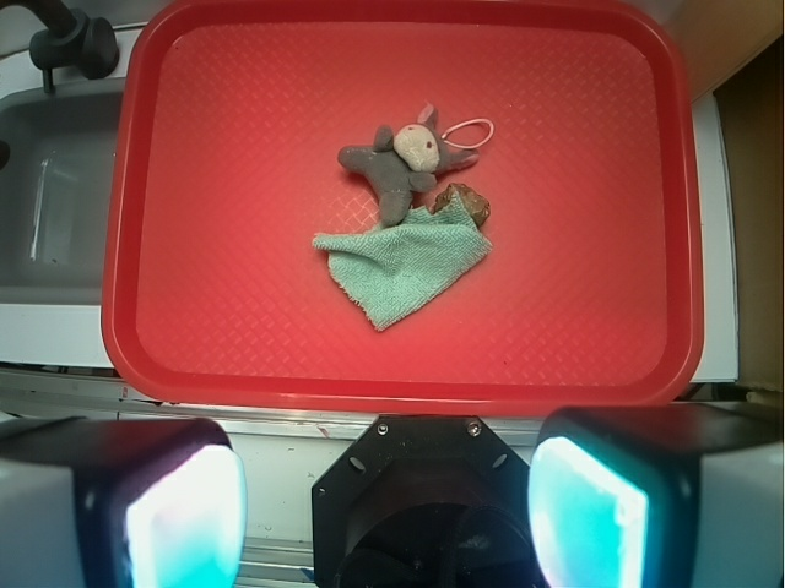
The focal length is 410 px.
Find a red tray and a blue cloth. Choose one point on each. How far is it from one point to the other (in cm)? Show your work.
Red tray: pixel (686, 245), depth ≈ 26.5 cm
Blue cloth: pixel (412, 262), depth ≈ 26.9 cm
Difference in the image plane ≈ 19.0 cm
Depth difference = 26.9 - 26.5 = 0.4 cm
Straight-line distance = √(difference in the image plane² + depth difference²) = √(19.0² + 0.4²) = 19.0 cm
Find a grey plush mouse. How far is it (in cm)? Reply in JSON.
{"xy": [395, 167], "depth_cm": 25.7}
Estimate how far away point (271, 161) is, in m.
0.289
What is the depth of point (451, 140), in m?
0.286
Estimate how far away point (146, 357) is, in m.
0.281
